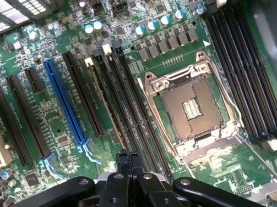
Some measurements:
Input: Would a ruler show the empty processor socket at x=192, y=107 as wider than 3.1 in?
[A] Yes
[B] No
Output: B
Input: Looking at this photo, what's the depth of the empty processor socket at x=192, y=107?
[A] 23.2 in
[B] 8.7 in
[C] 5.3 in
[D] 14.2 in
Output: B
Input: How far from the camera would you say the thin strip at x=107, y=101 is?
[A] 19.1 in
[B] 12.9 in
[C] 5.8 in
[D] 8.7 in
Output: D
